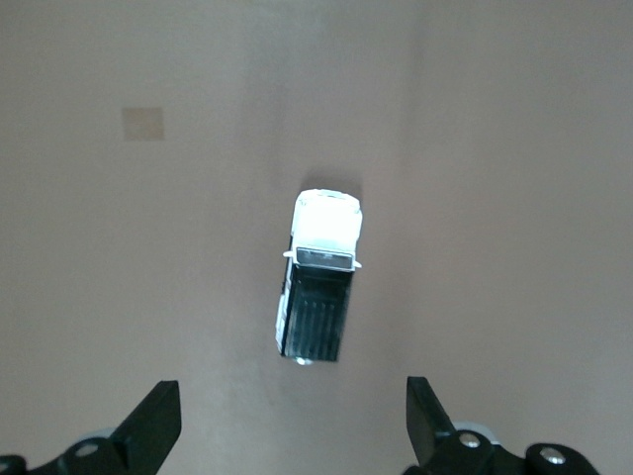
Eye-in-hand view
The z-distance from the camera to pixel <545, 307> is 33.6 cm.
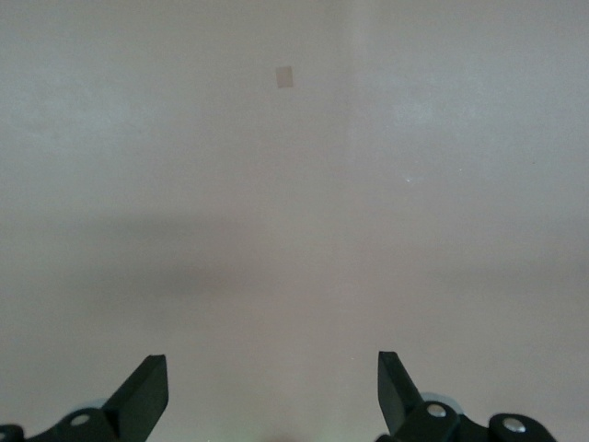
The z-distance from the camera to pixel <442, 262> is 58.4 cm.
